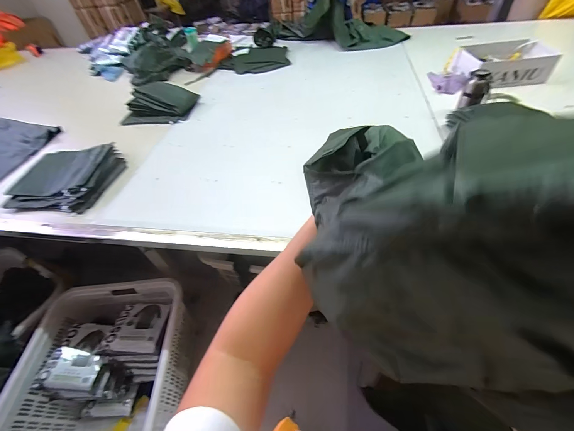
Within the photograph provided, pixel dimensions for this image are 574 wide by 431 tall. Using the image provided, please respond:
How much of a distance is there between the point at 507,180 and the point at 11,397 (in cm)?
149.2

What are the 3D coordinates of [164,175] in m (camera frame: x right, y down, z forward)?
(-0.463, -0.152, 0.983)

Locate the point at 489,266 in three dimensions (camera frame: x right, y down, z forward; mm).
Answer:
(124, 31, 160)

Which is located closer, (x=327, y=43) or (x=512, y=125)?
(x=512, y=125)

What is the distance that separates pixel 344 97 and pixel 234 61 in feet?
2.871

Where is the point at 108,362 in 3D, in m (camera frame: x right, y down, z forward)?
(-0.731, 0.599, 1.073)

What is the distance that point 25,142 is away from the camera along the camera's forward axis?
1.229 meters

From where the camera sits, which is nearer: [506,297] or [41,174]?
[506,297]

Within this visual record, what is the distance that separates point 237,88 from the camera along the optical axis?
4.894 feet

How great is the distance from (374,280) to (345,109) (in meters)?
1.176

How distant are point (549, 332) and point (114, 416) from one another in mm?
1642

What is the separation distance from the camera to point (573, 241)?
15.2 cm

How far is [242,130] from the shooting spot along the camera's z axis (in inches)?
47.89

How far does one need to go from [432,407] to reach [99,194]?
1.270 metres

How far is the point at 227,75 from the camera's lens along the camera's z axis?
162.2 centimetres

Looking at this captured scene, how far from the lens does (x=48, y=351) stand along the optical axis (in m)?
1.060

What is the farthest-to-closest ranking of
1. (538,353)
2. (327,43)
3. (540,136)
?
(327,43)
(540,136)
(538,353)

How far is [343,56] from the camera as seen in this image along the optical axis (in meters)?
1.632

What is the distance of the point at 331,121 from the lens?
120.5cm

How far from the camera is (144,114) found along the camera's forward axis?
4.324ft

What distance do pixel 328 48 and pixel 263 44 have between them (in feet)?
1.430

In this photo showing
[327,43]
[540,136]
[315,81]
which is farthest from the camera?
[327,43]

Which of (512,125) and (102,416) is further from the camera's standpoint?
(102,416)
